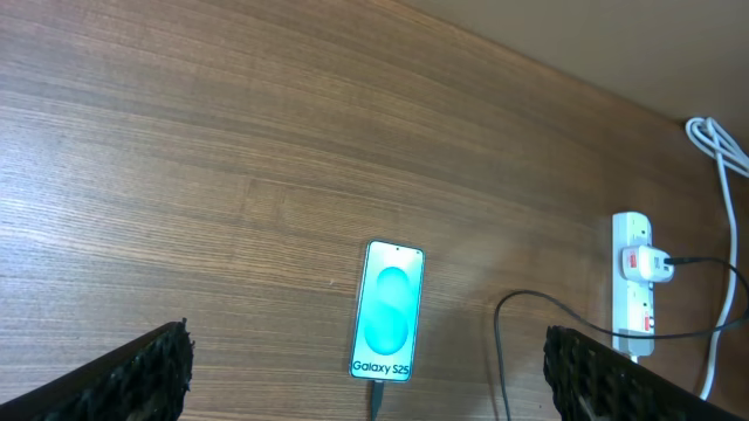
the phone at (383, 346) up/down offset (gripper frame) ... 23.7 cm down
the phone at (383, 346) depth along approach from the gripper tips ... 23.0 cm
